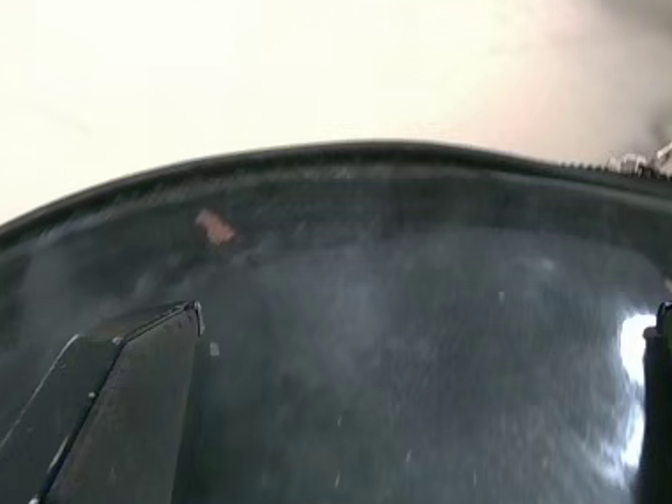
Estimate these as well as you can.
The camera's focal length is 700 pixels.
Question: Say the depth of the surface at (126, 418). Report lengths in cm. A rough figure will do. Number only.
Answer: 7

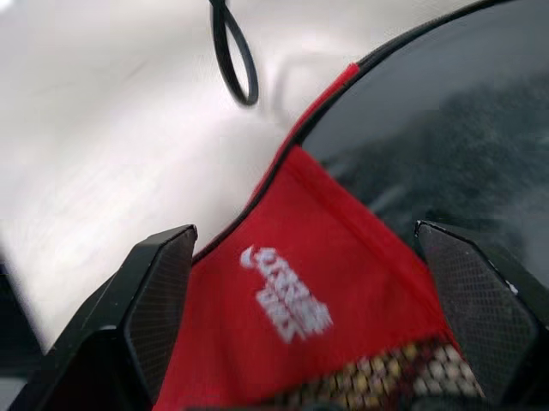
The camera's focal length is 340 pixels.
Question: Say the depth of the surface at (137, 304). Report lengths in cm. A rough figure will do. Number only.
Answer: 6

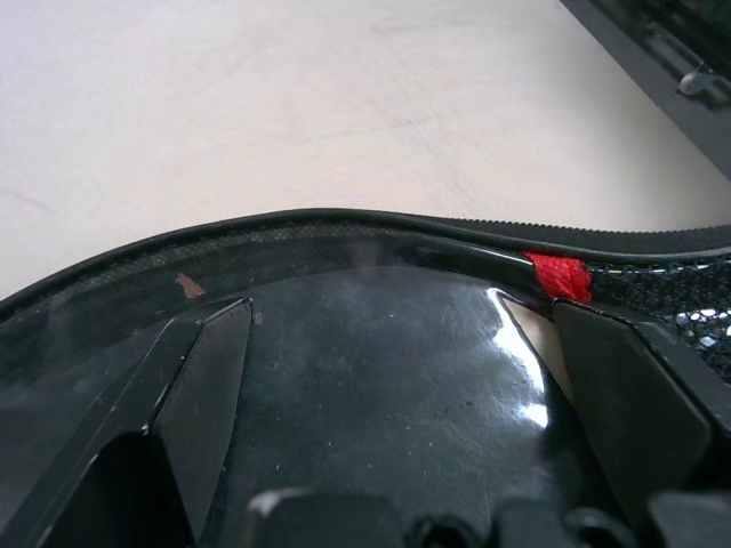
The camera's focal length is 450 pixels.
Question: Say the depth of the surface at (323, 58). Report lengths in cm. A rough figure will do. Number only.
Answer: 18

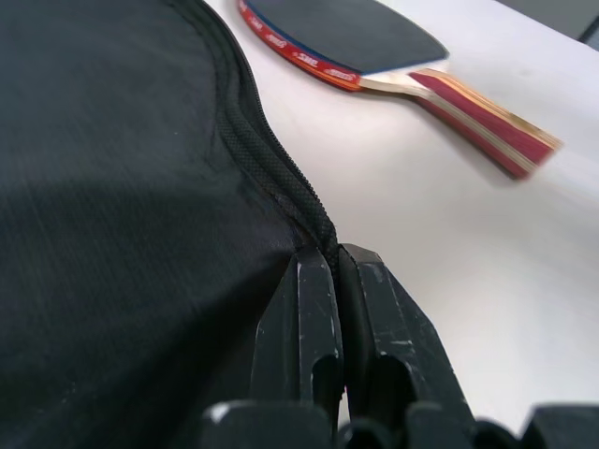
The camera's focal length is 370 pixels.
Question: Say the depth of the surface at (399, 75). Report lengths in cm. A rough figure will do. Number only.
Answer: 24

